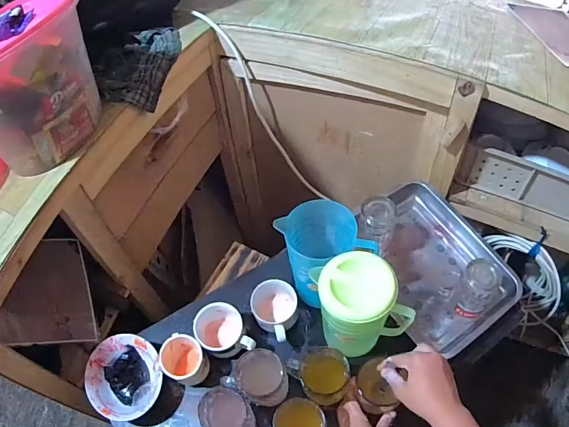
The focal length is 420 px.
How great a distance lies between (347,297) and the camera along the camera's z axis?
547mm

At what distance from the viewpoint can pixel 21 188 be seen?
58.0 cm

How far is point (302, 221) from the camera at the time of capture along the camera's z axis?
2.216 ft

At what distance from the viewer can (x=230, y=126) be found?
1079 mm

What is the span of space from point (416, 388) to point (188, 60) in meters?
0.748

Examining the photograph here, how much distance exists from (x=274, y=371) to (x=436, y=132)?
582mm

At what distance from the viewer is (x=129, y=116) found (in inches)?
28.07

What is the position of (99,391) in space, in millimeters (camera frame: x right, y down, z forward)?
(-352, 311, 655)

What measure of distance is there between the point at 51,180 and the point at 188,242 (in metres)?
0.519

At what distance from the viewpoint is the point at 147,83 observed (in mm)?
730

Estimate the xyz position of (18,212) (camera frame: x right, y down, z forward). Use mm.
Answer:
(-431, -12, 566)

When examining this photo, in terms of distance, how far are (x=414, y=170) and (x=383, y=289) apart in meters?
0.489

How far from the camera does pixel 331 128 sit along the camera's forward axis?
3.201 feet

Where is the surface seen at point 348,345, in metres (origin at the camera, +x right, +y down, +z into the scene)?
(0.098, 0.208, 0.622)

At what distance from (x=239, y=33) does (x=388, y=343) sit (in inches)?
27.79

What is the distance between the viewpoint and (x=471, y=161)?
0.884m

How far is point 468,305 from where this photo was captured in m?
0.670
